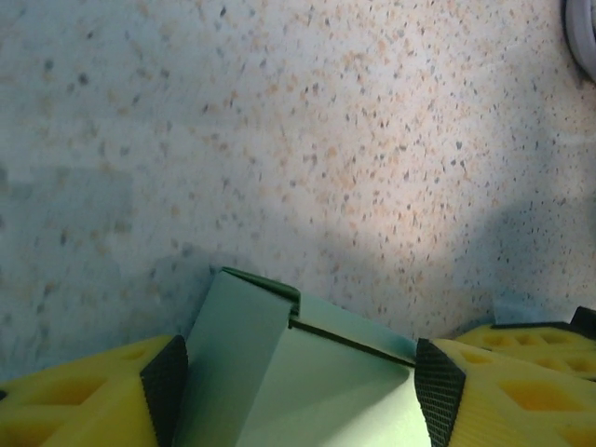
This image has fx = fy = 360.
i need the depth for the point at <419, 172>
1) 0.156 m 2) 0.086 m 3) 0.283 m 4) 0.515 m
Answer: 1
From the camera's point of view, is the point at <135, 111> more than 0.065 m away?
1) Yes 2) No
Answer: 1
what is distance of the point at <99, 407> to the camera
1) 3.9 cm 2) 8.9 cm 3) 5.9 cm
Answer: 3
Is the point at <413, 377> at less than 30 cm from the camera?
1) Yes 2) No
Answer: 1
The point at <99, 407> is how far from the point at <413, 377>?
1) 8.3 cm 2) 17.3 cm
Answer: 1
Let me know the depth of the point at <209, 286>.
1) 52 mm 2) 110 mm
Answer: 2
